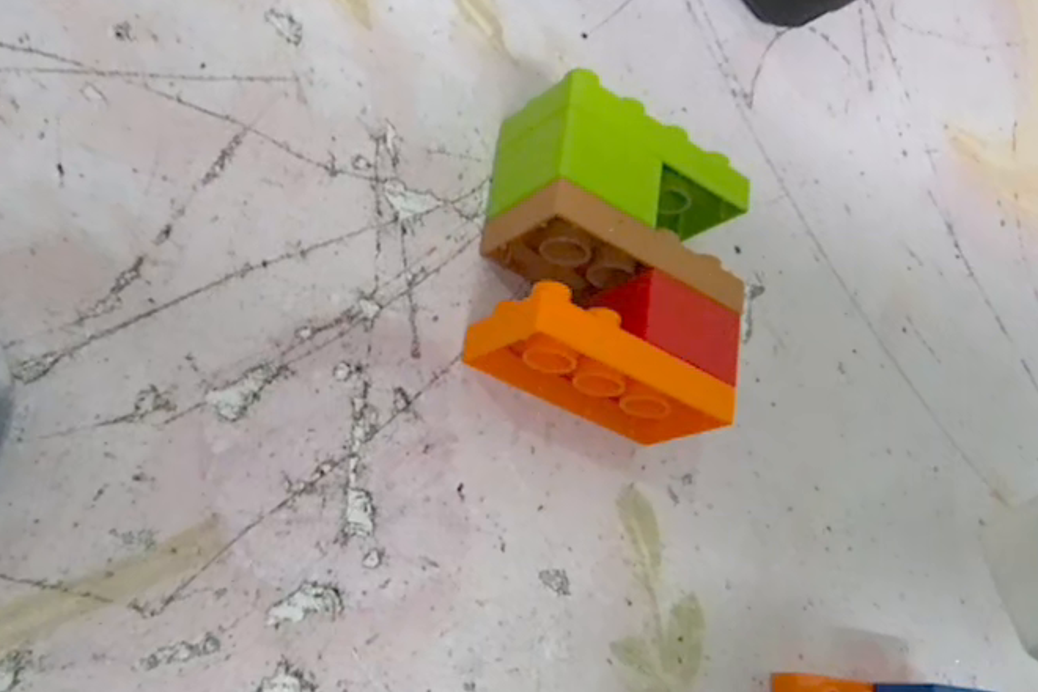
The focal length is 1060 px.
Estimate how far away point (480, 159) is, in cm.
28.1
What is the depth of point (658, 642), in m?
0.28
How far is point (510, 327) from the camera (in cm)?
25.2
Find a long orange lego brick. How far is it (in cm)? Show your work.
Location: (568, 353)
Edge pixels: (492, 314), (727, 425)
Apparent size = √((727 - 492)² + (425 - 314)²) = 260 px
Real size ≈ 6.6 cm
Distance from the camera = focal length × real size / apparent size = 1060 × 6.6 / 260 = 26.9 cm
